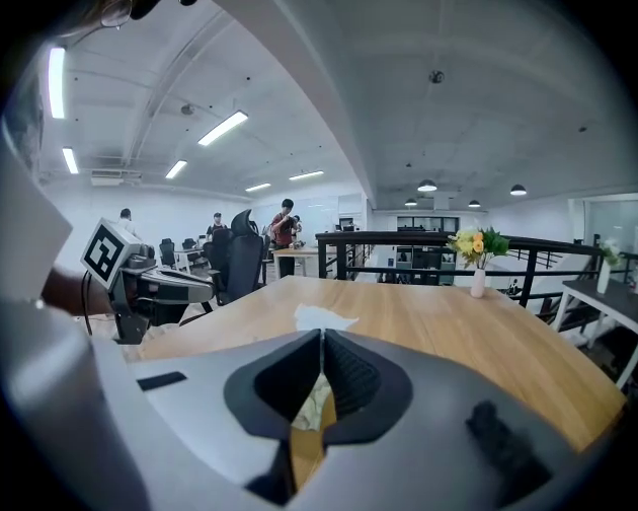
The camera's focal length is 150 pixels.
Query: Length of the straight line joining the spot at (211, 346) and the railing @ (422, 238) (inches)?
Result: Estimated: 41.3 in.
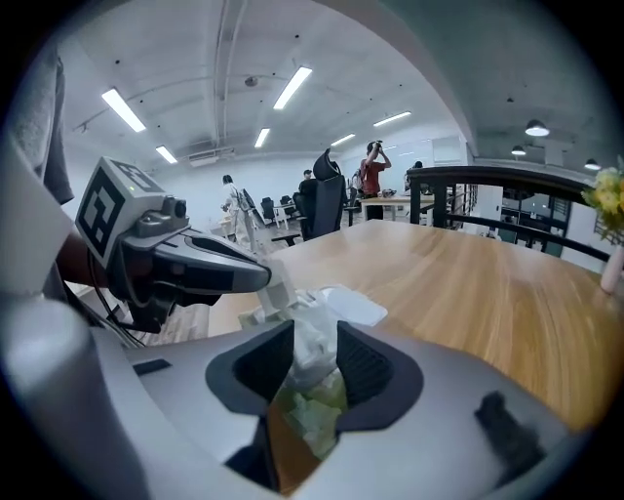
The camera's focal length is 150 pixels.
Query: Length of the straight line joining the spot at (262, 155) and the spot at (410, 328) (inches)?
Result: Estimated: 254.9 in.
